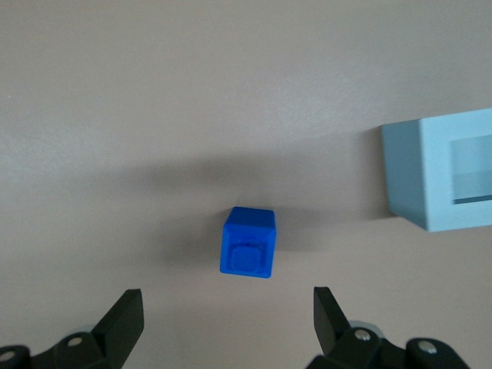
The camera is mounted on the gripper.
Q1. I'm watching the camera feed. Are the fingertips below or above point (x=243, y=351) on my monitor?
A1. Above

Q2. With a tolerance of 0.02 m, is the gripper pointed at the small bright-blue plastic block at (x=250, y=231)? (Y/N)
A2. Y

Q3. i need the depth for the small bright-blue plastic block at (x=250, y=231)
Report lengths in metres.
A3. Approx. 0.256 m

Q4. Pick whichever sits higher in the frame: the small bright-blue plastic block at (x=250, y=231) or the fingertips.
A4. The small bright-blue plastic block at (x=250, y=231)

